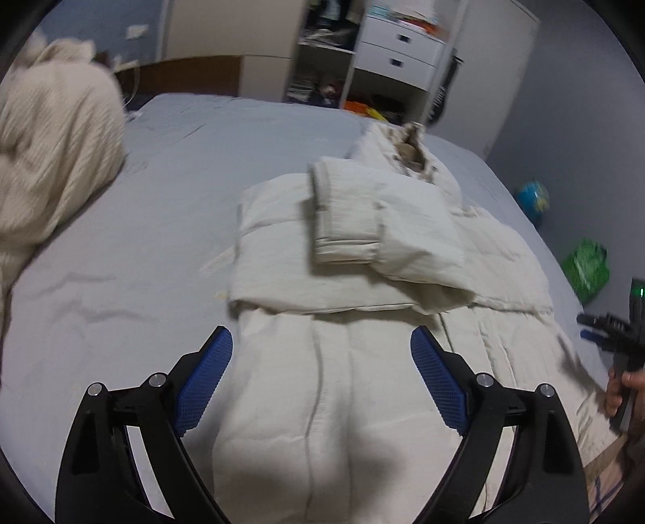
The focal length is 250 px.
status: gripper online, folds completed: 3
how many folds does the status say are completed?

It says 3 folds are completed.

depth of the cream padded coat located at (362, 386)
Use centimeters.

About 18.9 cm.

Can you estimate how far the cream padded coat located at (362, 386) is from the surface at (290, 160) in centimeters?

roughly 47.9 cm

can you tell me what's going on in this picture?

A cream padded coat lies partly folded on a bed with a greyish sheet, with black gripper fingers in front of it and a hand holding a dark device at the right edge.

I wonder if the grey bed located at (121, 242) is further away from the camera than the surface at (267, 115).

No.

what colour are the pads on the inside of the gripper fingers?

The pads are blue.

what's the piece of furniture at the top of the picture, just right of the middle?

It's a white unit with drawers and open shelves.

Could you estimate how far the surface at (426, 348) is from the camera in centimeters?

About 9.7 cm from the camera.

